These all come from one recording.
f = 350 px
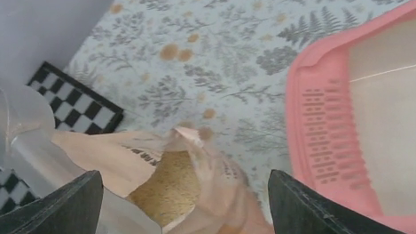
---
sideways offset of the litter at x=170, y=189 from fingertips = left by 22 millimetres
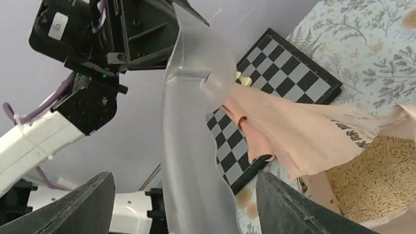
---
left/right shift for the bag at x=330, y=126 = right by 123 millimetres
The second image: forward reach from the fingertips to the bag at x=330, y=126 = 116 millimetres
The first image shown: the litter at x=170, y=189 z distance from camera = 452 millimetres
